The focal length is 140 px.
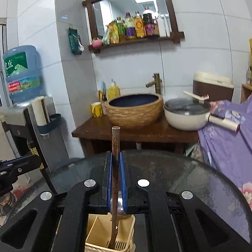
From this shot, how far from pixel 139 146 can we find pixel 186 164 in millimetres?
590

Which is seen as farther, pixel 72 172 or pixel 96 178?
pixel 72 172

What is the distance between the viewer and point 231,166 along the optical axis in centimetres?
53.1

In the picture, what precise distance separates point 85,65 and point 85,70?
0.05 metres

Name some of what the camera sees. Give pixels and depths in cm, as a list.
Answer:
- brown wooden chopstick [116,153]: 12.3 cm

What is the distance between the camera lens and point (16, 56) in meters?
0.62

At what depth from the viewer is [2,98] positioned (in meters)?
0.80

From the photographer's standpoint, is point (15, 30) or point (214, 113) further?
point (15, 30)

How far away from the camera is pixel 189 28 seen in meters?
0.82

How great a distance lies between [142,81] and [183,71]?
33.9 centimetres

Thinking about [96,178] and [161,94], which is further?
[161,94]

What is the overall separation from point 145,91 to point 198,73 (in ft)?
1.53

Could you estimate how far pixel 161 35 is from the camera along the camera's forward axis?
2.757 ft

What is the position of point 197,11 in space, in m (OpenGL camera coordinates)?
(0.580, 0.860, -0.724)

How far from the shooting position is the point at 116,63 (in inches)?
43.43

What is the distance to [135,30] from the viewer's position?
0.87 meters

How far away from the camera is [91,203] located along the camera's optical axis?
0.07 metres

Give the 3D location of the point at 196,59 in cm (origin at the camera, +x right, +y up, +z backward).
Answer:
(54.8, 49.4, -91.1)
